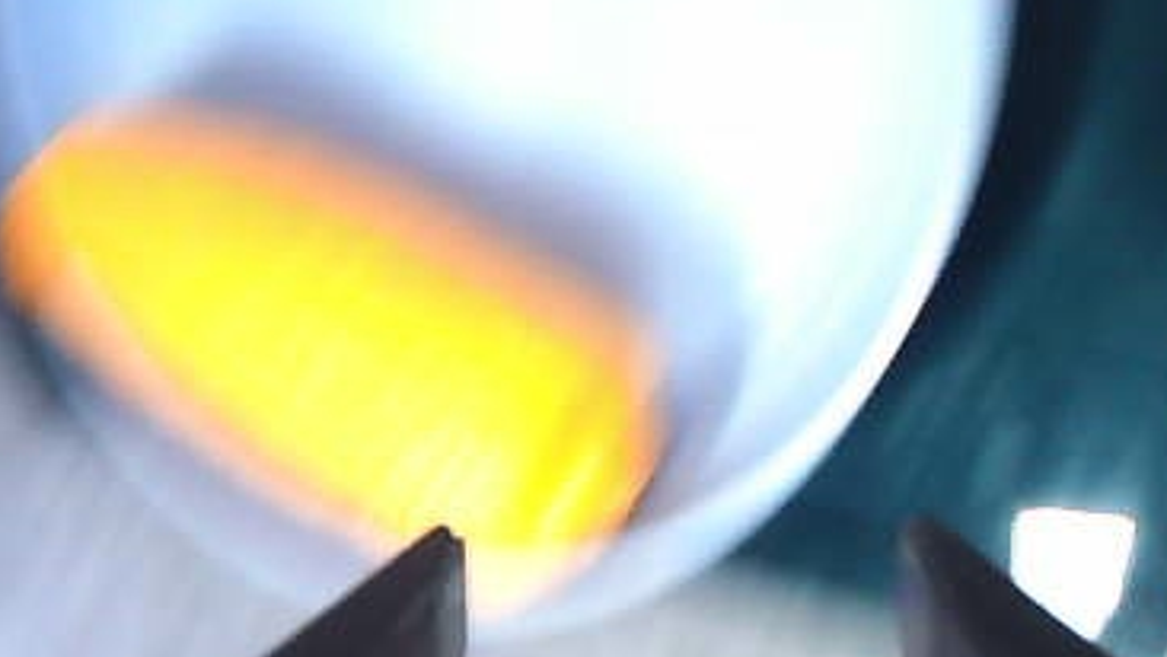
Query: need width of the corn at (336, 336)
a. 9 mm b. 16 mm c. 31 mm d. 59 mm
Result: d
